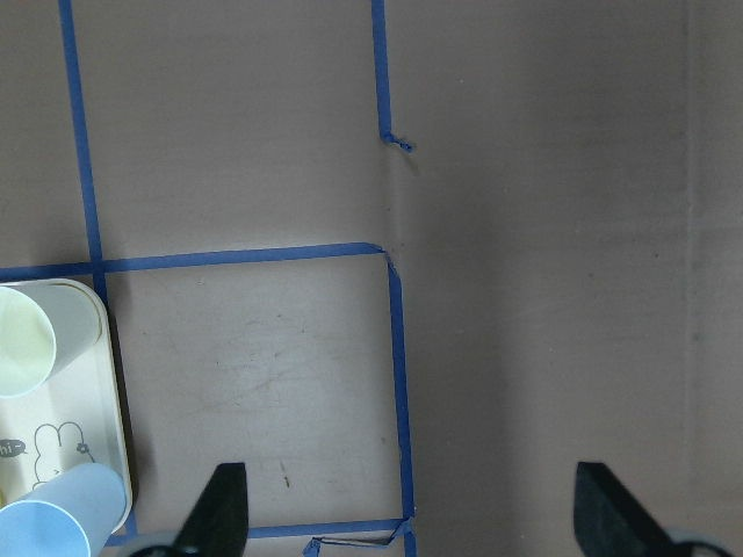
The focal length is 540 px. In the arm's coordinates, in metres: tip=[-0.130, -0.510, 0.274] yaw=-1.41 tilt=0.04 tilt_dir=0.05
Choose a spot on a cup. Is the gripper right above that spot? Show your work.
Cup: pixel (40, 516)
Spot straight below the gripper: (391, 325)
Gap right in the picture ≈ -0.283 m
Gap up in the picture ≈ -0.145 m
Picture right, in the arm's axes = (cos(yaw), sin(yaw)) = (cos(-1.41), sin(-1.41)) = (0.160, -0.987)
Picture up, in the arm's axes = (-sin(yaw), cos(yaw)) = (0.987, 0.160)
Move = gap right * picture right + gap up * picture up = -0.283 * (0.160, -0.987) + (-0.145) * (0.987, 0.160) = (-0.188, 0.256) m
Goal = tip + move = (-0.130, -0.510) + (-0.188, 0.256) = (-0.318, -0.254) m
Distance to move = sqrt((-0.188)^2 + 0.256^2) = 0.318 m
Lined up (within 0.02 m)? 0.318 >= 0.02, so no
